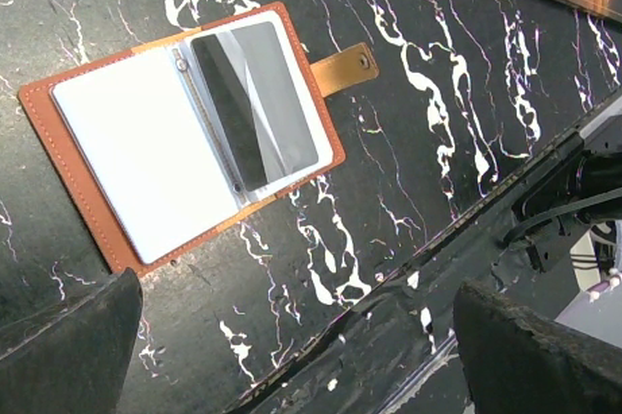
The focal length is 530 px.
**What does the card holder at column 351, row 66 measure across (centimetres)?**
Roughly 10.1 cm.

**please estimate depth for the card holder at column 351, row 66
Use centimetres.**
Roughly 31.7 cm.

